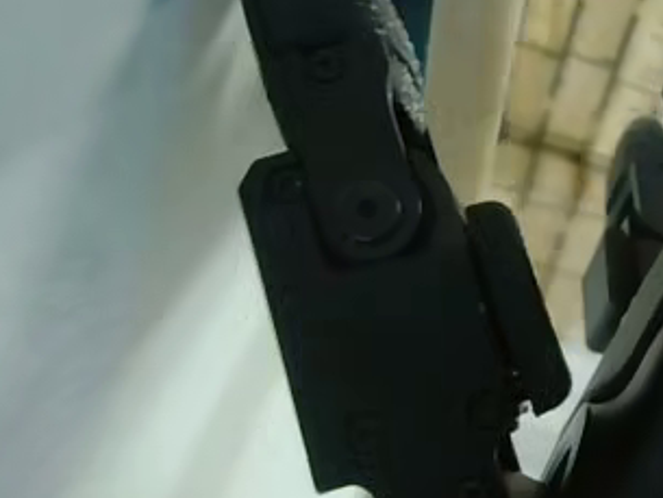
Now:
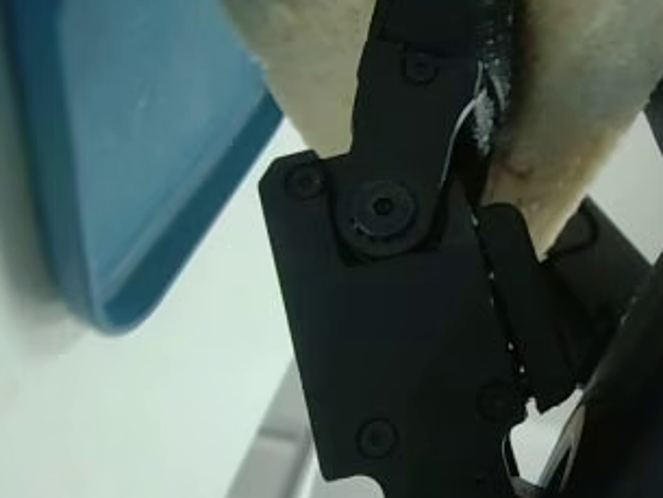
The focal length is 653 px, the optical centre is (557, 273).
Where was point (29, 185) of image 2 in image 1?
hidden
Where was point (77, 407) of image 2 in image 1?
hidden
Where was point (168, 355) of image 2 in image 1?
hidden
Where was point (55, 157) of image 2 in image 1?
hidden
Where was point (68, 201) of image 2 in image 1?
hidden
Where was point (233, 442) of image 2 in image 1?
hidden
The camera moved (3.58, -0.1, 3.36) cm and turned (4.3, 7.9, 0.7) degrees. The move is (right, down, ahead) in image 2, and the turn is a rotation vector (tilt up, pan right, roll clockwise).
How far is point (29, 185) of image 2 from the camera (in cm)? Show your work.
Match in image 1: hidden, so can't triangulate
Depth: about 14.7 cm
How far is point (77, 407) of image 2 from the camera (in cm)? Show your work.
Match in image 1: hidden, so can't triangulate
Depth: about 21.1 cm
